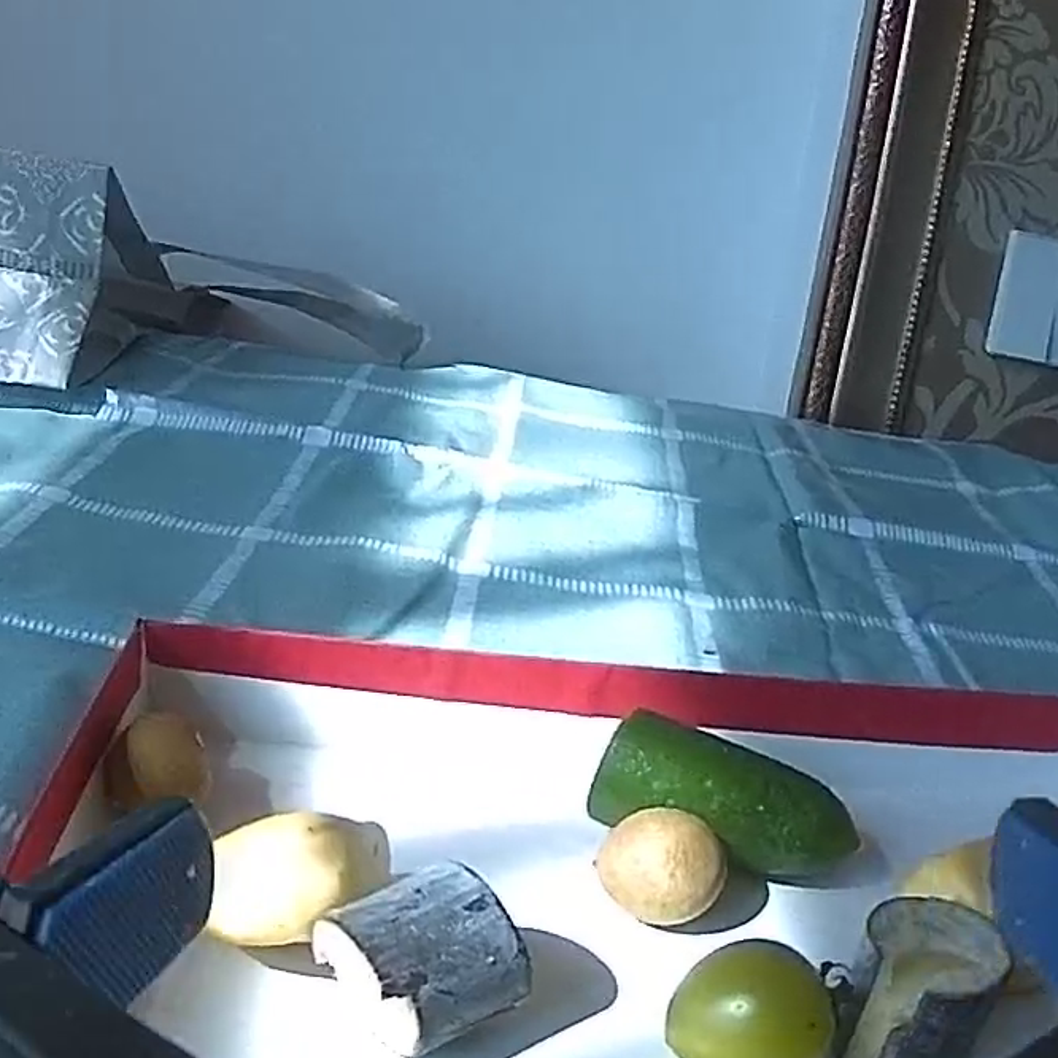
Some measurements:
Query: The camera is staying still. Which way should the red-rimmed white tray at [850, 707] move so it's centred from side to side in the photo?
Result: Left.
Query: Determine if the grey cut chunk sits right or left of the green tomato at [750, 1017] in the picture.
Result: Left.
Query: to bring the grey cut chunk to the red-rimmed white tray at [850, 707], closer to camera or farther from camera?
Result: Farther.
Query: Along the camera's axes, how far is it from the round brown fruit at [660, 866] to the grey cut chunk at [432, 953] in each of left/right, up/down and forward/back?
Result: Left by 4.7 centimetres, down by 0.2 centimetres, back by 5.7 centimetres.
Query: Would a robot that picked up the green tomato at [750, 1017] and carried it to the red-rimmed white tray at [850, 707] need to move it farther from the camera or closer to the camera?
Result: Farther.
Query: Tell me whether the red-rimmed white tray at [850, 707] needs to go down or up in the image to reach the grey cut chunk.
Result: Down.
